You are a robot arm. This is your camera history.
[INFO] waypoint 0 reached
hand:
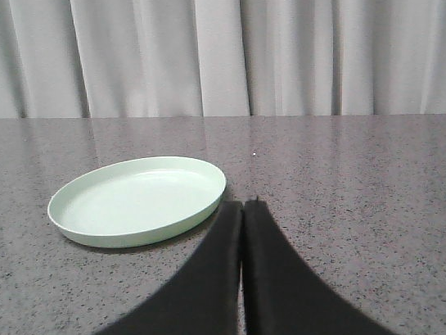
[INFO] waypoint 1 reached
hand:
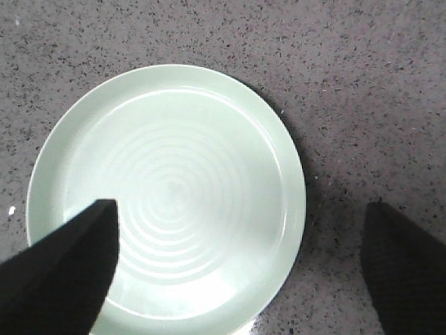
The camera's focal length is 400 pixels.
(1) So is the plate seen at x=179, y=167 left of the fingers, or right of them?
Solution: left
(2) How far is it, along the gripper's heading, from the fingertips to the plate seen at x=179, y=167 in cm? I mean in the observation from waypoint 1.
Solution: 15.9
